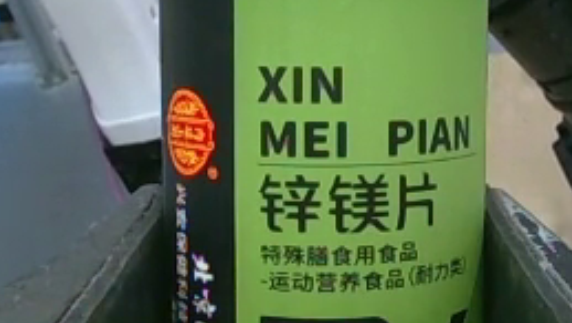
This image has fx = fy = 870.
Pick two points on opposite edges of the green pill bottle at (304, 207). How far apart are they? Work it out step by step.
Physical size ≈ 4.4 cm
Endpoints: (166, 207), (482, 207)
Size in pixels = 482 − 166 = 316 px
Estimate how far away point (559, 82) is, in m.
0.459
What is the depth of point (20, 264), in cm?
66.5
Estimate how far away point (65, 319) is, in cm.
8.8
